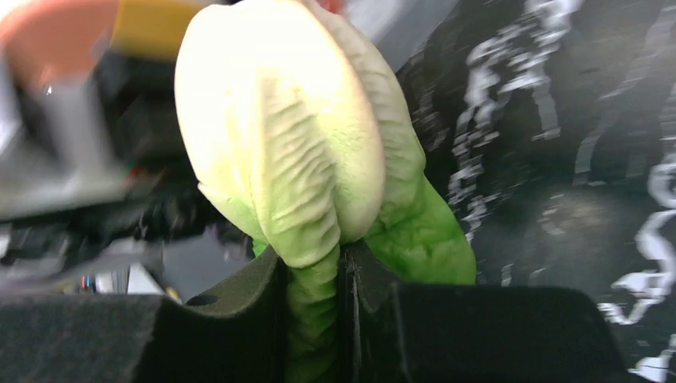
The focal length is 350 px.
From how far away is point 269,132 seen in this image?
0.296 ft

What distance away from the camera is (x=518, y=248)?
11.09 inches

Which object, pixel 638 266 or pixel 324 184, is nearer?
pixel 324 184

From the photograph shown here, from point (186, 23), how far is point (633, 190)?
0.388 m

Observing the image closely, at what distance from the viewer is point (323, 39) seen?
91 millimetres

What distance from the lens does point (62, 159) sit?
14.5cm

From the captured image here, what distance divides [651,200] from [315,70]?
0.251 meters

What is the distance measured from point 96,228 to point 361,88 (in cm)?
24.2

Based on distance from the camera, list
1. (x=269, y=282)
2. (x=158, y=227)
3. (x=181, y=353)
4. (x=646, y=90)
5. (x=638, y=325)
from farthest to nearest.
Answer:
(x=158, y=227) > (x=638, y=325) > (x=646, y=90) > (x=269, y=282) > (x=181, y=353)

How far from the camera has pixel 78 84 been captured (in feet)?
0.518

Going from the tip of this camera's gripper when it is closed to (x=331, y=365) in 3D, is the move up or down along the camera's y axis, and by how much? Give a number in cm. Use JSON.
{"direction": "down", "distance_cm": 3.5}

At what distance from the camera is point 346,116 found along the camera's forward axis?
0.093 metres

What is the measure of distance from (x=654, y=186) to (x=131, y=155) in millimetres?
306

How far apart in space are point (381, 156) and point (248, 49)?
0.046m

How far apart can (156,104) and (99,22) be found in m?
0.201

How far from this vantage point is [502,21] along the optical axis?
0.859ft

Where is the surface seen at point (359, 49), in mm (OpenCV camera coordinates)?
(6, -42, 98)

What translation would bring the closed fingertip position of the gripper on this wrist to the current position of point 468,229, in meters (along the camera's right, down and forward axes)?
(0.124, 0.013, 0.157)

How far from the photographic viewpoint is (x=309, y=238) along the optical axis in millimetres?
97

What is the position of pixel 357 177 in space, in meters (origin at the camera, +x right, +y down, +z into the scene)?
(0.005, -0.005, 0.098)

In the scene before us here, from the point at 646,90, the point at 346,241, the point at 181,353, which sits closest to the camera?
the point at 181,353

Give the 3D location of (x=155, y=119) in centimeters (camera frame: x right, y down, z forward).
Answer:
(-8.4, -3.5, 15.8)

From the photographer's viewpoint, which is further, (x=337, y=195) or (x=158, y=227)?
(x=158, y=227)

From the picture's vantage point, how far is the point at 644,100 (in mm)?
218

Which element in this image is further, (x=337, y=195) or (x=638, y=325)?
(x=638, y=325)

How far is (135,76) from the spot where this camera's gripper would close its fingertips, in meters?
0.112

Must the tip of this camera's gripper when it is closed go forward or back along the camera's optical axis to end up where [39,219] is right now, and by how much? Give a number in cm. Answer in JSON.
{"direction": "forward", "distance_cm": 4.6}
